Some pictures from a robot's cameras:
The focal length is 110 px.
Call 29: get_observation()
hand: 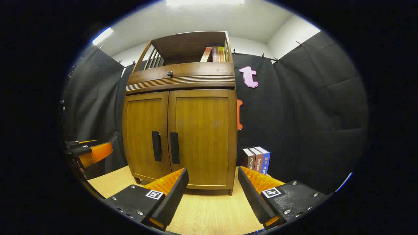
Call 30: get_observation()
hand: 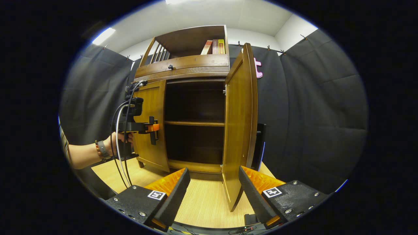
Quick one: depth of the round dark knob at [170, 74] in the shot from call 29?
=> Around 411 millimetres
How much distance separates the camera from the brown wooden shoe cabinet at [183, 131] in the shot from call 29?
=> Around 414 millimetres
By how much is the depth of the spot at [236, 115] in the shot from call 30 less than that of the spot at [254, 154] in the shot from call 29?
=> 213 millimetres
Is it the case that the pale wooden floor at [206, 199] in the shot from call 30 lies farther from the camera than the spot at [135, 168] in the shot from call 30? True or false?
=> False
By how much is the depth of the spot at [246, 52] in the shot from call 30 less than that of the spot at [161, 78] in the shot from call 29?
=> 278 millimetres
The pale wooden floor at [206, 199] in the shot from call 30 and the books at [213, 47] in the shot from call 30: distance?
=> Around 1039 millimetres
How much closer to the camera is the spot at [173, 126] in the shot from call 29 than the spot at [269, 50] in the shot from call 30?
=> 417 millimetres
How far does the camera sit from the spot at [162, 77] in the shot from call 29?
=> Around 429 millimetres
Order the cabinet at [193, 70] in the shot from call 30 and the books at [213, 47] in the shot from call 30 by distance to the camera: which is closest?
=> The cabinet
